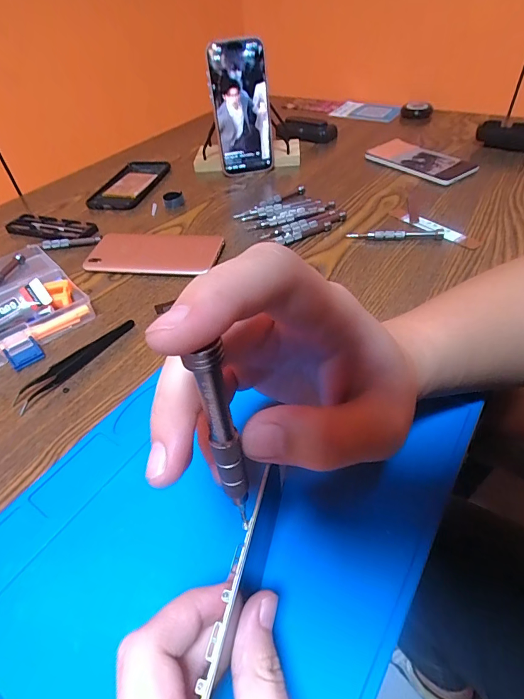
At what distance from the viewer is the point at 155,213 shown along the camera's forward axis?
54.1cm

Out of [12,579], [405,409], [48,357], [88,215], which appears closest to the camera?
[405,409]

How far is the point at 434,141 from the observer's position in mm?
643

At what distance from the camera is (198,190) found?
1.944 ft

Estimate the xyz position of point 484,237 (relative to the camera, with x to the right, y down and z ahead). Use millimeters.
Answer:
(248, -124, 434)

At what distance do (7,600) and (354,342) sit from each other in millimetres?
236

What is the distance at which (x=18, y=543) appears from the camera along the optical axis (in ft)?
0.78

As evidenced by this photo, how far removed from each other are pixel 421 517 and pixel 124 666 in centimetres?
17.5

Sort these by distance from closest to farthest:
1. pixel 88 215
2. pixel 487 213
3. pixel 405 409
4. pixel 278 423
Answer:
pixel 278 423, pixel 405 409, pixel 487 213, pixel 88 215

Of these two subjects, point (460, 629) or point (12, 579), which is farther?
point (460, 629)

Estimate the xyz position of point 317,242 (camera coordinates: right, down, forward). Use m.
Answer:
(0.065, -0.125, 0.456)

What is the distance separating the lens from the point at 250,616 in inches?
6.50

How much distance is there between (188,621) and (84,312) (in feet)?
1.01

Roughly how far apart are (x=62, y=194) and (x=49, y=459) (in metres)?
0.50

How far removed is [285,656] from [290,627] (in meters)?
0.01

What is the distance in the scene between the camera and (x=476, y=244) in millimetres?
427

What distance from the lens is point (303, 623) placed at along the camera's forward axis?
19.9 centimetres

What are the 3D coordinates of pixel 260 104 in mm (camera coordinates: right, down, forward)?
(-2, -351, 559)

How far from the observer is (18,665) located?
0.19m

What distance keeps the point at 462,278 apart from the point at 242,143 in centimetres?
38.6

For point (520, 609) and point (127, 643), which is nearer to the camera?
point (127, 643)

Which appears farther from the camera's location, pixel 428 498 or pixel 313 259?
pixel 313 259

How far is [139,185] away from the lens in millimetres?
604
